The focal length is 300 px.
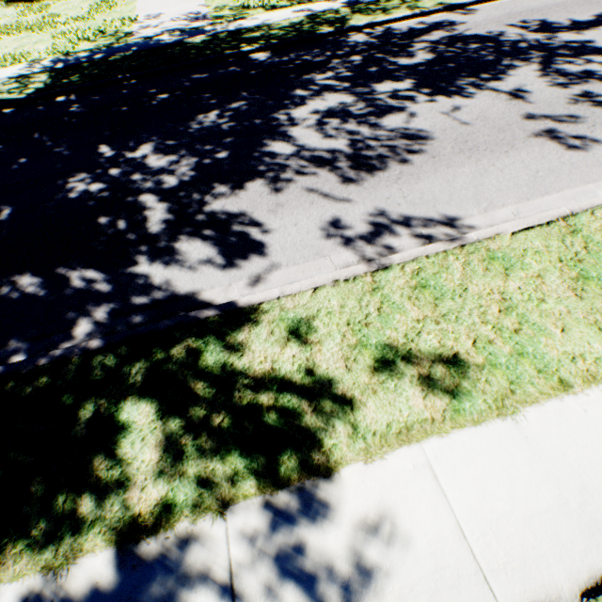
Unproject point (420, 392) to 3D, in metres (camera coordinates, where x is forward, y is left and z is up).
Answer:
(2.89, -1.15, -0.88)

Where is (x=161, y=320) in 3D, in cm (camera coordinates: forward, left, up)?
(380, 176, -24)

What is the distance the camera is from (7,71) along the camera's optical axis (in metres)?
9.91

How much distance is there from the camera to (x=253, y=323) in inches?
138

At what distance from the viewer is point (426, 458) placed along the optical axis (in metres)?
2.58

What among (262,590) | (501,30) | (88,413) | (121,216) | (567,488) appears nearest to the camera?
(262,590)

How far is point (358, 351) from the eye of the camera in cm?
319

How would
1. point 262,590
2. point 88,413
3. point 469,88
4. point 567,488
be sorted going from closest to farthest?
point 262,590 < point 567,488 < point 88,413 < point 469,88

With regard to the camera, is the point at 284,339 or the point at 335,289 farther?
the point at 335,289

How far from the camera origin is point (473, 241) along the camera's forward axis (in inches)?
153

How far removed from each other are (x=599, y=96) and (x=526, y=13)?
521 cm

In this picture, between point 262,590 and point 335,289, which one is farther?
point 335,289

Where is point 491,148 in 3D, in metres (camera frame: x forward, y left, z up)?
(5.15, -3.26, 2.62)

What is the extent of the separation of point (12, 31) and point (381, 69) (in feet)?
56.5

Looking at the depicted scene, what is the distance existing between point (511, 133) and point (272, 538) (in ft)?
22.7

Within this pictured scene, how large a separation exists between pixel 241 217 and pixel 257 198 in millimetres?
489

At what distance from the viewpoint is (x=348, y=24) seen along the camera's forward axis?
30.2 ft

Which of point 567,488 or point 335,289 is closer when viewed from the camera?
point 567,488

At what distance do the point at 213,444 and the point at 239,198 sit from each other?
3.77m

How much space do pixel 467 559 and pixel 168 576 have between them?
2.24 m

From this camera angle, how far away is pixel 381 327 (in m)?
3.31

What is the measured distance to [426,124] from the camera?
5.76 m

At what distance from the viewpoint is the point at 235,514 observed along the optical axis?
2490 millimetres
